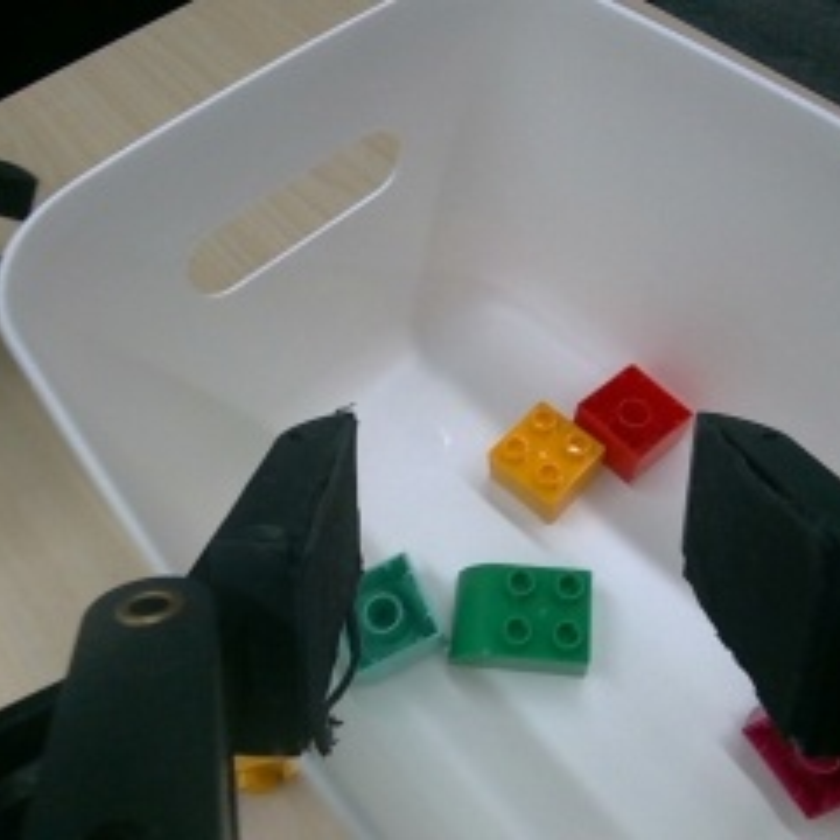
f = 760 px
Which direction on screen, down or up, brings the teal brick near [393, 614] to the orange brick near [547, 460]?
Up.
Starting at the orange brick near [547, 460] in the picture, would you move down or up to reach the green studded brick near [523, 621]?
Down.
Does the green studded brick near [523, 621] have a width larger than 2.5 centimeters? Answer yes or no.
Yes.
